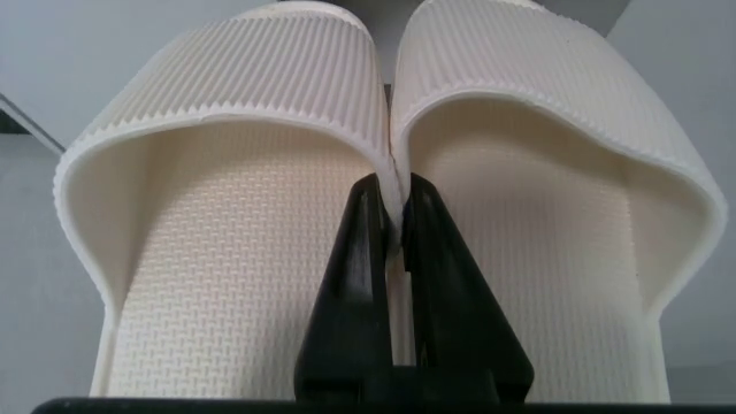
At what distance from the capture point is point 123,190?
0.400 ft

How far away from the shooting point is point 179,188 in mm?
127

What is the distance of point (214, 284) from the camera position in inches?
4.40

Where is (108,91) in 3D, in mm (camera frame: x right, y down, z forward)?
(-220, -96, 320)

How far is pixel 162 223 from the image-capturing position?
0.421ft

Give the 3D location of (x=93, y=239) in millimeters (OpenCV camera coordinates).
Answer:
(-81, 11, 112)

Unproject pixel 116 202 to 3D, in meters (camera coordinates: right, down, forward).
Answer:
(-0.080, 0.000, 0.120)

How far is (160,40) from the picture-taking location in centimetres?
27.8

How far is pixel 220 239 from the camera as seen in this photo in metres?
0.12

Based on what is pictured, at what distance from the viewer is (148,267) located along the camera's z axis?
12.3cm

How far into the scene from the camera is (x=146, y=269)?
0.12 metres

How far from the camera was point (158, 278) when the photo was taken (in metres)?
0.12
